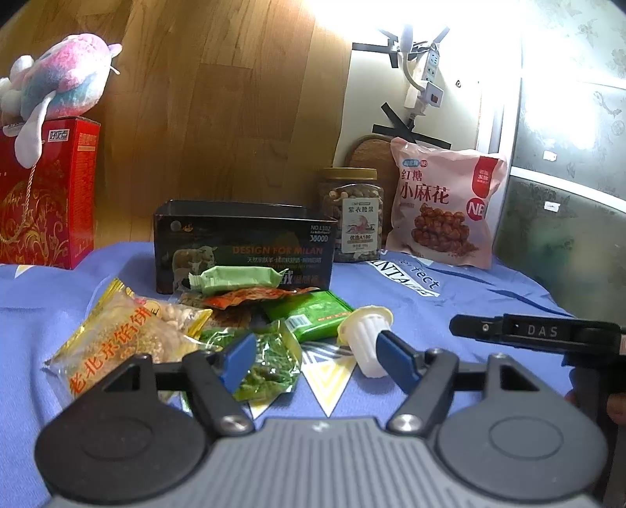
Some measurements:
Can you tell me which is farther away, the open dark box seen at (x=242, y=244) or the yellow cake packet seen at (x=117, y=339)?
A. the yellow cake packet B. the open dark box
B
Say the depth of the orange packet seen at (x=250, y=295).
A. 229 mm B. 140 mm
A
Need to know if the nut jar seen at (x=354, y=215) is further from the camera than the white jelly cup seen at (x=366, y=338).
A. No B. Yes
B
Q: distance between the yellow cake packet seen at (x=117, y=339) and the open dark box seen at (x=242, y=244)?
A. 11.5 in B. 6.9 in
B
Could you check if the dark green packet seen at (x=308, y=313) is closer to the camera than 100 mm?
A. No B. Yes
A
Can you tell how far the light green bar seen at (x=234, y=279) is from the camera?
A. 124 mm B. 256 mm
B
